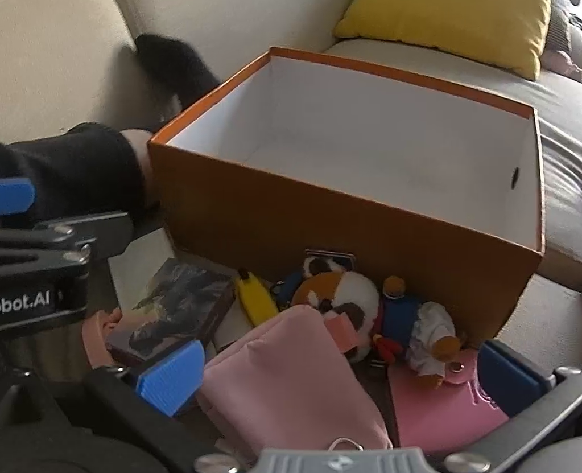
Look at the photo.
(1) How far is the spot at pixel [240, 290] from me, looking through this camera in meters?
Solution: 0.317 m
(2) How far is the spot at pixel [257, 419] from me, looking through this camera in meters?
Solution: 0.221 m
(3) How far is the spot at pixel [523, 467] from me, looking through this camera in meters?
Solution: 0.052 m
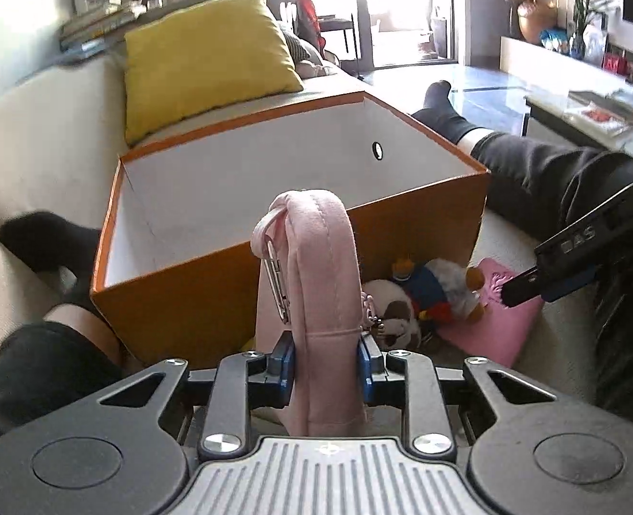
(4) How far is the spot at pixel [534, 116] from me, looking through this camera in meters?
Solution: 0.779 m
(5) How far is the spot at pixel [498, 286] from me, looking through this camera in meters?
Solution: 0.302 m
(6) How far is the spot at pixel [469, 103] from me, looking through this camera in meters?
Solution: 1.973 m
